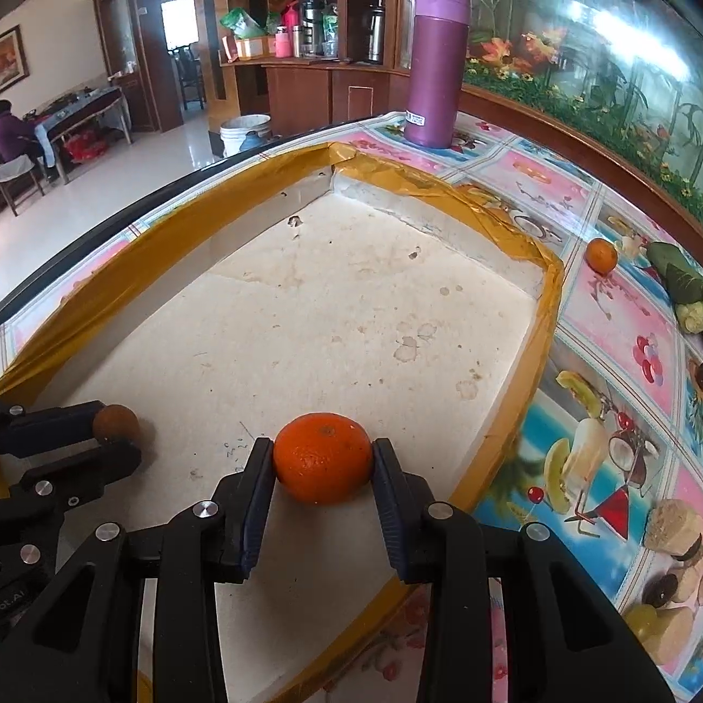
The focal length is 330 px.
Looking at this photo, which side of the orange mandarin at 323,465 holds the brown fruit at 117,423, right or left?
A) right
B) left
B

Suppose I rotate this shot 90° counterclockwise to make it portrait. Will the brown fruit at 117,423 sit higher or lower in the frame than the orange mandarin at 323,465?
A) higher
B) lower
B

